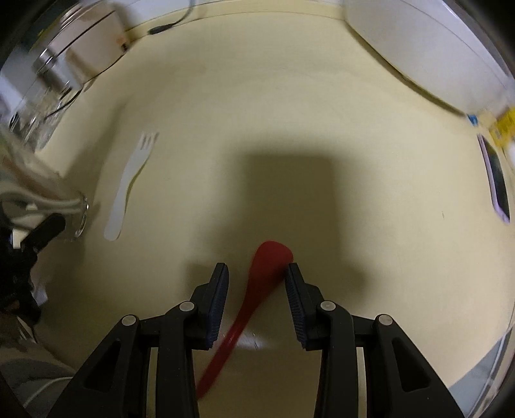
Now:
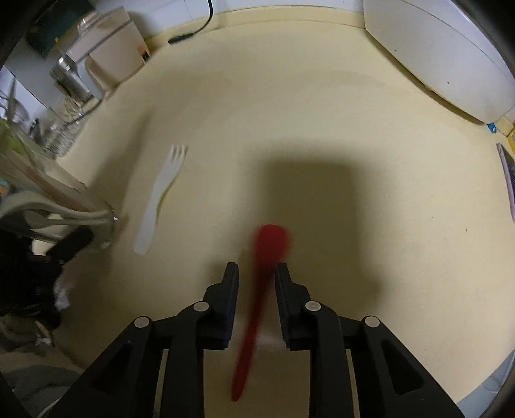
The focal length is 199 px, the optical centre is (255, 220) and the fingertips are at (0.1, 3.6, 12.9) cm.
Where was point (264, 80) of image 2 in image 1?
[242, 70]
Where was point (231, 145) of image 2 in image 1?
[203, 133]
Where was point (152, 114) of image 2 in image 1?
[127, 103]
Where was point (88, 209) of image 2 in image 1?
[62, 198]
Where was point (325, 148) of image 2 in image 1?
[306, 139]
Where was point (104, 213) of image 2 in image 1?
[77, 201]
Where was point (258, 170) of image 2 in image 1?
[234, 159]
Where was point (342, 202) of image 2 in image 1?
[323, 193]
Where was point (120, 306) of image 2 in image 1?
[95, 296]
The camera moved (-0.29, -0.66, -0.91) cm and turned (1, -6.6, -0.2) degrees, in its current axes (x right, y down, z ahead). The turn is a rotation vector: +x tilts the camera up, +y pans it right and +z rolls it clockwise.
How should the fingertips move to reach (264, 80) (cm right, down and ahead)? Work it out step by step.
Match in image 1: (242, 70)
Lens distortion: too large to triangulate
Estimated depth ≈ 20.2 cm
Right of the camera ≈ 1.1 cm
Down from the camera ≈ -17.3 cm
From the fingertips = (right, down, depth) - fingertips = (1.1, -17.3, 20.2) - (0.1, 3.6, 12.9) = (1.0, -20.9, 7.3) cm
If I closed now, would that point be between the fingertips? no
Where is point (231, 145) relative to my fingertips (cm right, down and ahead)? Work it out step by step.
Match in image 1: (203, 133)
Lens distortion: small
Corrected for the turn = (203, 133) rotated by (-1, 6.6, 0.2) degrees = (227, 139)
Disparity in y = 139 - 145 = -6 px, too small to triangulate
Estimated depth ≈ 17.6 cm
Right of the camera ≈ -2.2 cm
Down from the camera ≈ -7.0 cm
From the fingertips = (right, down, depth) - fingertips = (-2.2, -7.0, 17.6) - (0.1, 3.6, 12.9) = (-2.3, -10.6, 4.7) cm
If I closed now, would that point be between the fingertips? no
